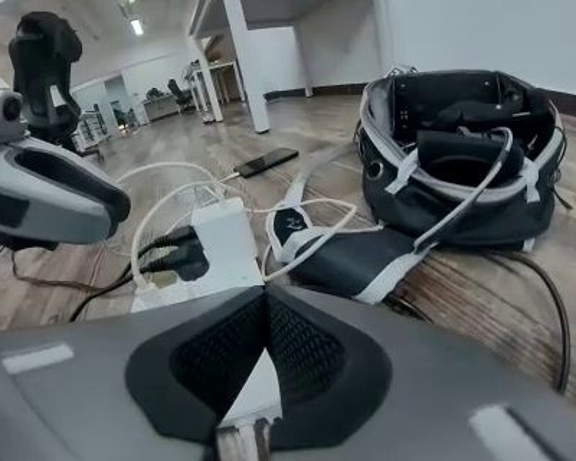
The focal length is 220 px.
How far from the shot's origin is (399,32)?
2.834ft

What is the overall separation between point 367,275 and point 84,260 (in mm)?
453

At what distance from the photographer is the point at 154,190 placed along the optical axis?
55.1 cm

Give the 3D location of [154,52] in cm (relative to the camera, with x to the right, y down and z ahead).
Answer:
(-357.3, -458.7, 387.7)

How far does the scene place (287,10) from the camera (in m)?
1.068

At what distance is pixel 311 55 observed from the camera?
153.6 cm

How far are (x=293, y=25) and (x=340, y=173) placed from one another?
6.300ft

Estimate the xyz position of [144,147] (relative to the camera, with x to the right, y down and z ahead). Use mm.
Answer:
(-1057, -569, 1311)

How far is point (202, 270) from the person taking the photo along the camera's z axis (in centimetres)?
22.3

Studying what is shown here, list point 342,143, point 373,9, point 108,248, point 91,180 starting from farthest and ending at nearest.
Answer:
point 373,9 > point 342,143 > point 108,248 > point 91,180

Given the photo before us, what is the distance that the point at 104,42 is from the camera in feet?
10.125

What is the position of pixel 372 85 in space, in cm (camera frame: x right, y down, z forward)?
(19.5, -30.9, 39.5)

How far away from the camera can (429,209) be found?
205mm

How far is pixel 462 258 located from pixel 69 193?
340mm

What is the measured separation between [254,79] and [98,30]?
22.190ft

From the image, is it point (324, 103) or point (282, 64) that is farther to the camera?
point (282, 64)

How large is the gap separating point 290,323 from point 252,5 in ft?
5.100

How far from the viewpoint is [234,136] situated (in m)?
0.946

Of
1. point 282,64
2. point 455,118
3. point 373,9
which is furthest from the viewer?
point 282,64

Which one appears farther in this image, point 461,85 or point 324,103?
point 324,103

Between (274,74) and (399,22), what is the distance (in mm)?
1747

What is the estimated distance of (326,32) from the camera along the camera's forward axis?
1.255 meters

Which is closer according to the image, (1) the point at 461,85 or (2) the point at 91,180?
(2) the point at 91,180
